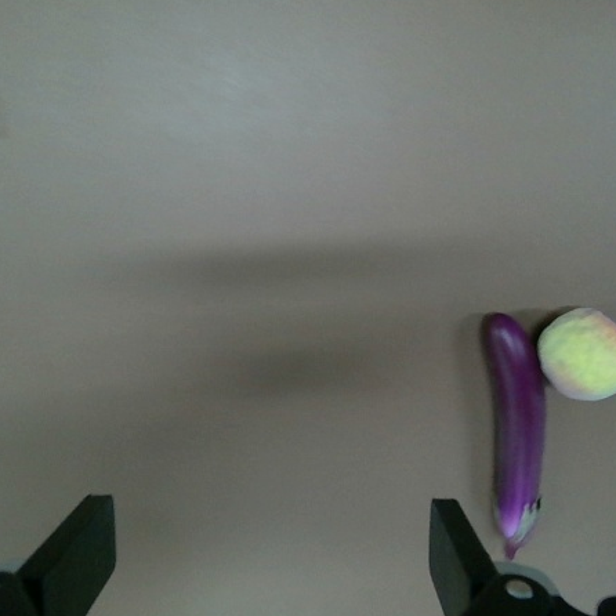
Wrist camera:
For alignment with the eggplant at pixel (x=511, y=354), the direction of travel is right.
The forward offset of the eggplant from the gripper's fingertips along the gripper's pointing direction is 27.6 centimetres.
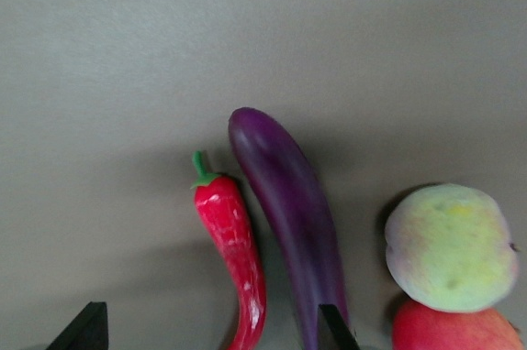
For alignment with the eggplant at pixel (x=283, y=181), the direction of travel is right.
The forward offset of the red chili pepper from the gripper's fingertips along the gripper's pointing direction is 6.8 centimetres.
